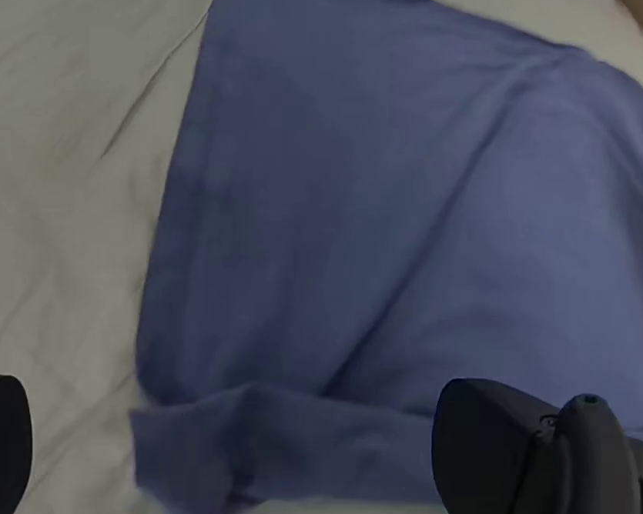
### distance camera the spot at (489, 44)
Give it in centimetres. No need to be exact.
41 centimetres.

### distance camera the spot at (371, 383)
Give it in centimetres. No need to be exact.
20 centimetres.

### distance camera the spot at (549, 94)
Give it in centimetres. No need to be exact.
40 centimetres.

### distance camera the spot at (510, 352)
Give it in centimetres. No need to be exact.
23 centimetres.

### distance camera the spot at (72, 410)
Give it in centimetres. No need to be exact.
15 centimetres.

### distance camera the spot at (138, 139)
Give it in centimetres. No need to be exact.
22 centimetres.

